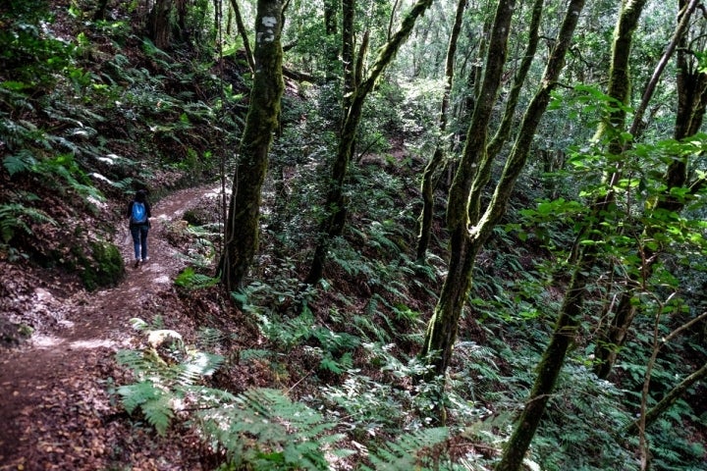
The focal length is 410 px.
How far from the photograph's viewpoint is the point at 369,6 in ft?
47.8

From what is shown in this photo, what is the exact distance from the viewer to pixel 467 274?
8062 millimetres

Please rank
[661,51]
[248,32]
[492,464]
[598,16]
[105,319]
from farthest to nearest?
[248,32] > [598,16] > [661,51] > [492,464] > [105,319]

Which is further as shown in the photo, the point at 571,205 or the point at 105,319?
the point at 105,319

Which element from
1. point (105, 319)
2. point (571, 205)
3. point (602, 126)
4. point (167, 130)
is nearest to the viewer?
point (571, 205)

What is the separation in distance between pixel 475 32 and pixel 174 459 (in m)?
23.8

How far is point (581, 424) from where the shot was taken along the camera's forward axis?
8781 millimetres

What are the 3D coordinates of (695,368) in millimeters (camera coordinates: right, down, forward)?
(13703, 5328, 16469)

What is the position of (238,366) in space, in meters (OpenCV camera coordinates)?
(-1.62, 1.84, 5.78)

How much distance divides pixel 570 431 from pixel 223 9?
31.9m

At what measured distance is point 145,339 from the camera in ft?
16.5

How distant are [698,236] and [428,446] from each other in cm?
276

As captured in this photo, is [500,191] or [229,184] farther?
[229,184]

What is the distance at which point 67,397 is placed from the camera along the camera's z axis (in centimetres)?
359

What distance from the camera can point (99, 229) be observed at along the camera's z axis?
8.01 m

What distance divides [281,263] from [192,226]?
8.34 ft

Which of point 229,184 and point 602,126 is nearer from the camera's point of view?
point 602,126

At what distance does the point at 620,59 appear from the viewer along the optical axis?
515 cm

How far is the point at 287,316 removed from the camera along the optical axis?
27.8ft

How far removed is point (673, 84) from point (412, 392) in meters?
20.7

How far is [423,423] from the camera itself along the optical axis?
7043 mm

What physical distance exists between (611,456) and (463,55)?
23287mm

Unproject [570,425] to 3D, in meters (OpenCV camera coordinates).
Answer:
(4.66, 4.09, 8.85)
